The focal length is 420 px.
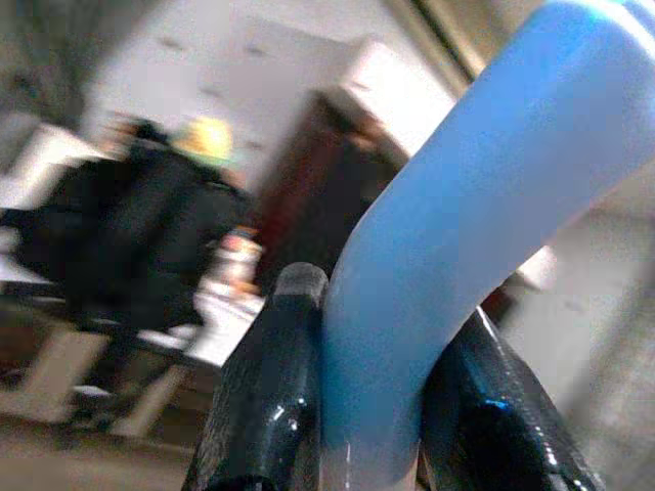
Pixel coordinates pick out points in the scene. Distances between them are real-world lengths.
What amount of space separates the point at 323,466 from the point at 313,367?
1.07 inches

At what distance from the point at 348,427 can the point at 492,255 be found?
0.122ft

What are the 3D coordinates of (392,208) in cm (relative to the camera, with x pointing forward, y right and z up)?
(6.3, 1.0, 0.5)

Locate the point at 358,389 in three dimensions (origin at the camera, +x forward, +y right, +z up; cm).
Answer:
(6.8, 0.5, -2.4)

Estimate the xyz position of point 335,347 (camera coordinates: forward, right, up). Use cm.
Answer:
(6.8, 0.1, -1.7)

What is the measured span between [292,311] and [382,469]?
0.109 feet

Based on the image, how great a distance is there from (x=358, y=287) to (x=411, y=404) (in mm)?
22

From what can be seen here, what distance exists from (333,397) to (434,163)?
0.041 metres

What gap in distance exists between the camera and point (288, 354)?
0.058 metres

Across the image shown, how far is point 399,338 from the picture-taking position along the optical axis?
6.3 cm

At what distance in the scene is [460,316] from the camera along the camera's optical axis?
63mm

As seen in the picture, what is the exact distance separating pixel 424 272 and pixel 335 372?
0.075ft

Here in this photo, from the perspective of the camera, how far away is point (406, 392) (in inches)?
2.64

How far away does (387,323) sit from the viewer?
63 millimetres

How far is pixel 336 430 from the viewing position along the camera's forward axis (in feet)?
0.234

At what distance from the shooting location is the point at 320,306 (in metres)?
0.073

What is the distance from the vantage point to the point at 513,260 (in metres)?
0.062

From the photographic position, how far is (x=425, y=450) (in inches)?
2.71
